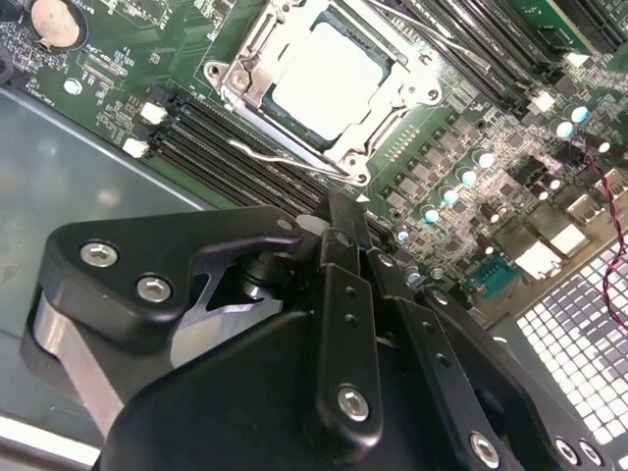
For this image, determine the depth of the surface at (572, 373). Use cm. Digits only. 18.6
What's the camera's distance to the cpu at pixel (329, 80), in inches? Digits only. 7.3
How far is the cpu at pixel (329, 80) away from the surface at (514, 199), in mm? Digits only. 131
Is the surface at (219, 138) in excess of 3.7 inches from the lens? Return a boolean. true
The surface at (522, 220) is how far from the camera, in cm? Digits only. 23.5
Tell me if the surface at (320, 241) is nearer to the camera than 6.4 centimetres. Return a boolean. false
